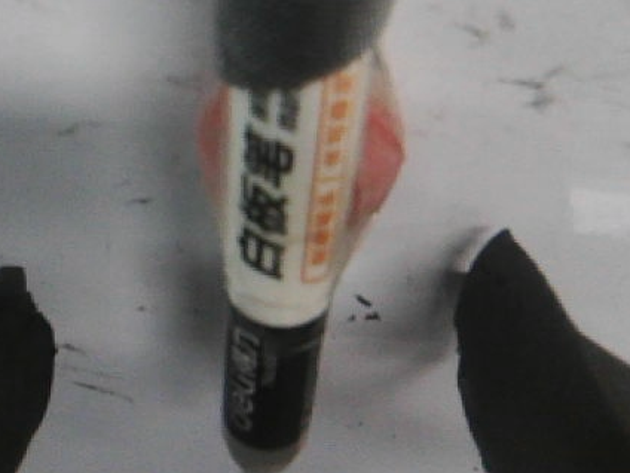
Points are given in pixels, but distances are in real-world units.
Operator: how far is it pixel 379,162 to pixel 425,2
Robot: The direct distance between pixel 379,162 and pixel 425,2 works out to 2.2cm.
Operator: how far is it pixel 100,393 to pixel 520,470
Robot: The direct distance between pixel 100,393 and pixel 520,470 works out to 8.3cm.
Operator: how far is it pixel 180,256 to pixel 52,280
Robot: The direct distance between pixel 180,256 and pixel 52,280 works out to 2.4cm.
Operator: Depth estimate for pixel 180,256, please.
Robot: The estimated depth of pixel 180,256 from the camera is 12.6cm.
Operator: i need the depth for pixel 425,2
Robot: The range from the camera to pixel 425,2 is 9.7cm.
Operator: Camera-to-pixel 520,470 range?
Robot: The image puts pixel 520,470 at a depth of 10.1cm.
